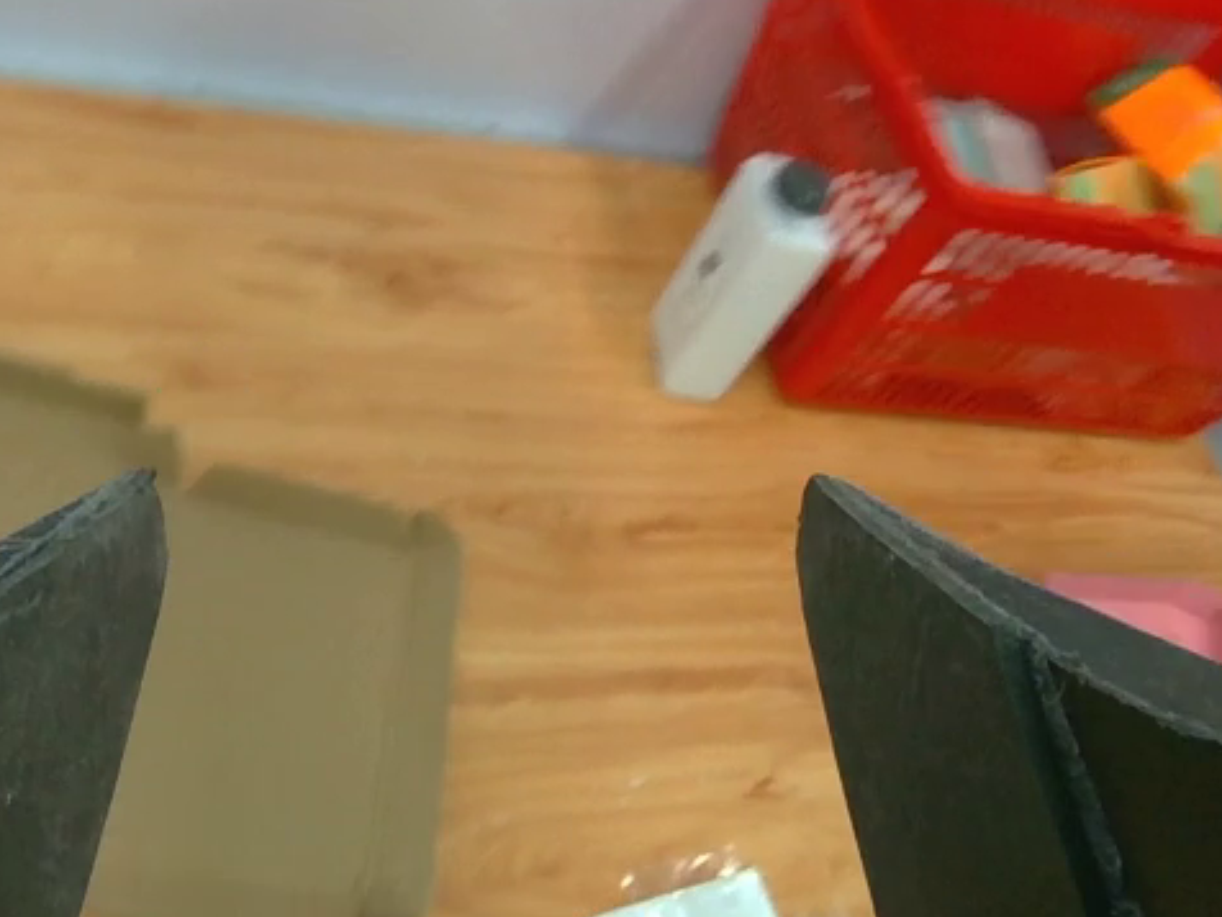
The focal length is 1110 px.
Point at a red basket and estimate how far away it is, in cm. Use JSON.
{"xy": [1010, 306], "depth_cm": 69.5}
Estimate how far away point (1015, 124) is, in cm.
89.0
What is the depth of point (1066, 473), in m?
0.831
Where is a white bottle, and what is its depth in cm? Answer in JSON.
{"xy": [753, 263], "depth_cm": 65.7}
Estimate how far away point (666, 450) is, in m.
0.729
